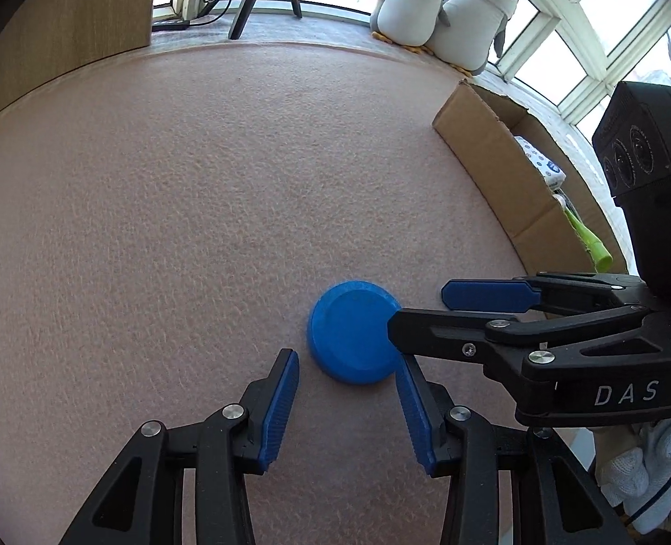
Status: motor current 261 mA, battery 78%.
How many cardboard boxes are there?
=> There is one cardboard box.
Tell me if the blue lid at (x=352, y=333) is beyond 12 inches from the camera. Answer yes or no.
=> no
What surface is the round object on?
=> A textured pinkish-beige surface
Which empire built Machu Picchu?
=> The Inca Empire built Machu Picchu.
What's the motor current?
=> The motor current is 261 mA.
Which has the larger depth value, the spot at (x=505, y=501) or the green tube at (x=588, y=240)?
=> the green tube at (x=588, y=240)
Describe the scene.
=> A black gripper with blue-padded fingers reaches over a pinkish-beige surface with a round blue object on it. Another black gripper arm comes in from the right, near an open cardboard box holding a few items. White penguin-like figures and bright windows are in the background.
